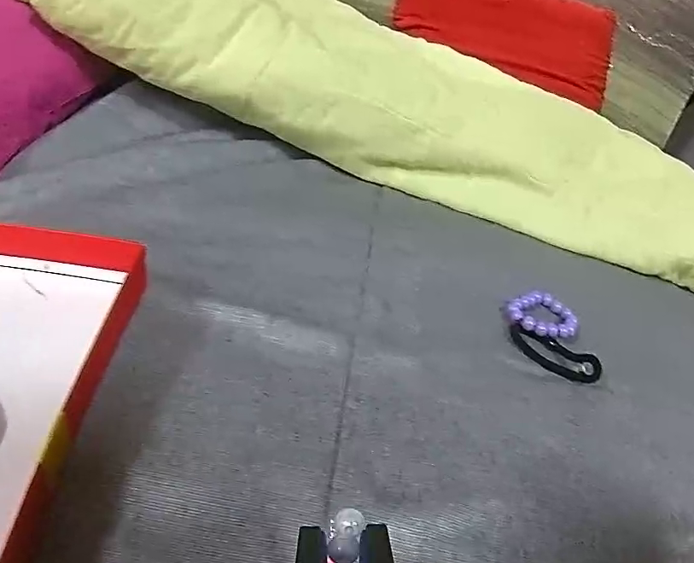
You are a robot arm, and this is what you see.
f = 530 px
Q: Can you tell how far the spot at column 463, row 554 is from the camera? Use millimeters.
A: roughly 201 mm
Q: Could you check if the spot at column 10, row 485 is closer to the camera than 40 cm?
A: yes
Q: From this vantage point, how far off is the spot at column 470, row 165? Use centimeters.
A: roughly 46.0 cm
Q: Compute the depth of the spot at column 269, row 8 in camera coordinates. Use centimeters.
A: roughly 42.6 cm
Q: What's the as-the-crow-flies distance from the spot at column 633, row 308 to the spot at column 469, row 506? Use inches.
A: roughly 11.6 in
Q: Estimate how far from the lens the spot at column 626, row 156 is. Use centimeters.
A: roughly 52.6 cm
